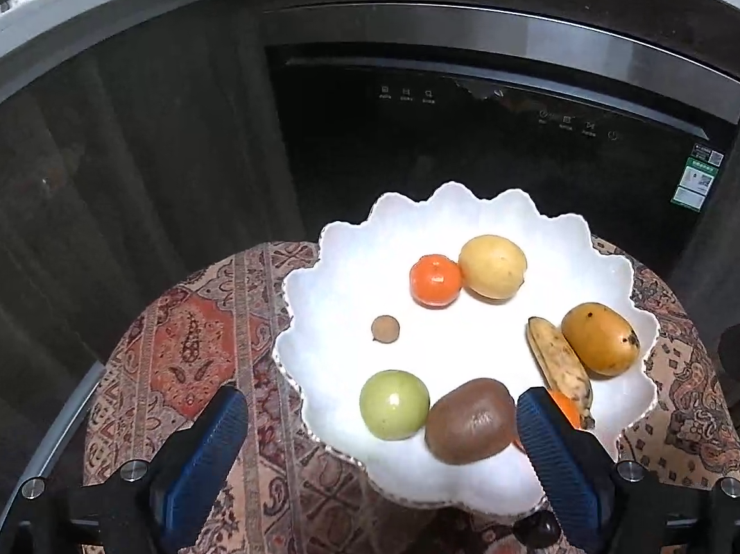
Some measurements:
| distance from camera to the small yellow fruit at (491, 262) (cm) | 32 |
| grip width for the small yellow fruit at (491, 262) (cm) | 6 |
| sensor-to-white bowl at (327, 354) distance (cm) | 30 |
